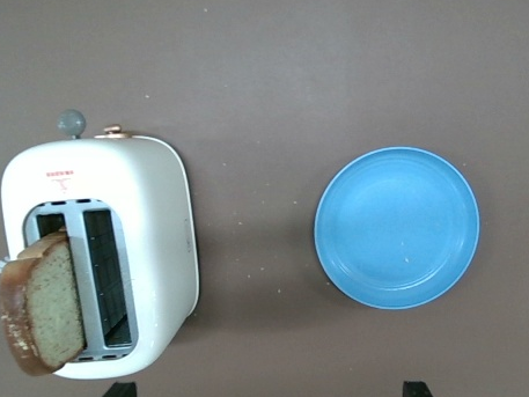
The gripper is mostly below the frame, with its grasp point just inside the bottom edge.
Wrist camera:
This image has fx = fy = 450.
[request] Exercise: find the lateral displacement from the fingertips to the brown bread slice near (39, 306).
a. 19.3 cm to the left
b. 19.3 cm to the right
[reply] a.
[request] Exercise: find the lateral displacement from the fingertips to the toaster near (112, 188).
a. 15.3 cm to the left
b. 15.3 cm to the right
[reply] a.
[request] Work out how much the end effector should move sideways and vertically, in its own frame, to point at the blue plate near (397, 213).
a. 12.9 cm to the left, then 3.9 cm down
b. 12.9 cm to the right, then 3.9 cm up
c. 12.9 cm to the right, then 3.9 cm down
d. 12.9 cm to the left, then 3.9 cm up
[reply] b.
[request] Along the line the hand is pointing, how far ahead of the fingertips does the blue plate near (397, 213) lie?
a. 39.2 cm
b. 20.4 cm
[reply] a.
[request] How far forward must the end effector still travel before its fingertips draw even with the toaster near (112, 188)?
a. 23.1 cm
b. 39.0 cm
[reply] a.
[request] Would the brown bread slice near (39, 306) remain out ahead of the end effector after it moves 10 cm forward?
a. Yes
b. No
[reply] a.
